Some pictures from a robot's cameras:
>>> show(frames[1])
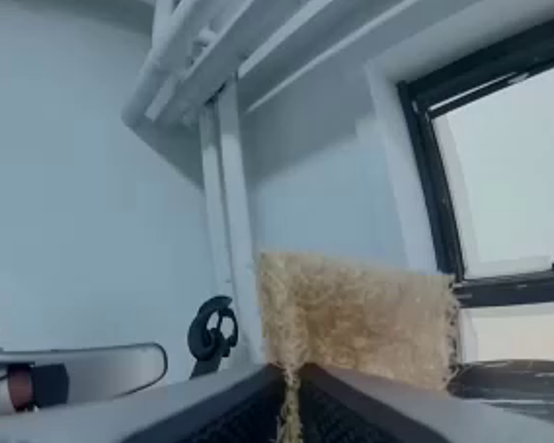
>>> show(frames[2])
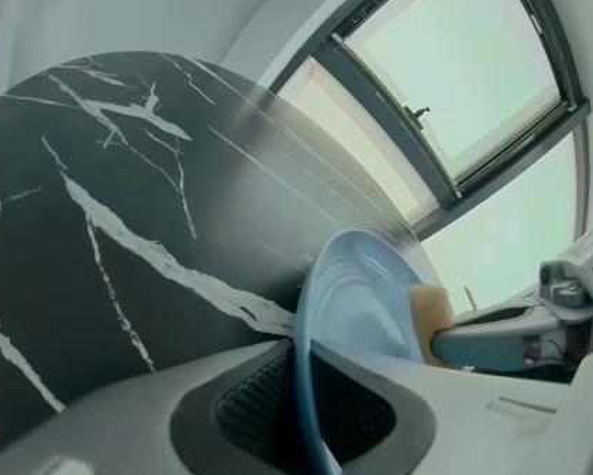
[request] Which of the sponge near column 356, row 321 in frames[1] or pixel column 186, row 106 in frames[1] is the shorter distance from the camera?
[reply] the sponge near column 356, row 321 in frames[1]
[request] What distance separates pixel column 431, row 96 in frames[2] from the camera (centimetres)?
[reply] 65.7cm
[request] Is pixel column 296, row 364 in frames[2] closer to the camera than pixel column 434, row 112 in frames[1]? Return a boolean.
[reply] true
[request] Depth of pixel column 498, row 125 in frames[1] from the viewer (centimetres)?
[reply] 90.6cm
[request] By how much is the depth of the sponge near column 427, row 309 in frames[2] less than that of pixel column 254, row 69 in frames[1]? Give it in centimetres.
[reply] 111.8cm
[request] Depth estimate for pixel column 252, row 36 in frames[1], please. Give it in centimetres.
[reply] 97.9cm
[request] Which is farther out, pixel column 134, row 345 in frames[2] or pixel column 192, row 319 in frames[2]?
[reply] pixel column 192, row 319 in frames[2]
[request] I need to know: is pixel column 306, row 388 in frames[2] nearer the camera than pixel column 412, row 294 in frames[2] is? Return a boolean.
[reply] true
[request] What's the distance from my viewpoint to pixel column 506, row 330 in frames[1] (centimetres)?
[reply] 91.0cm
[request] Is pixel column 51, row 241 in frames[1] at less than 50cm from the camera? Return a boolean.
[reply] false
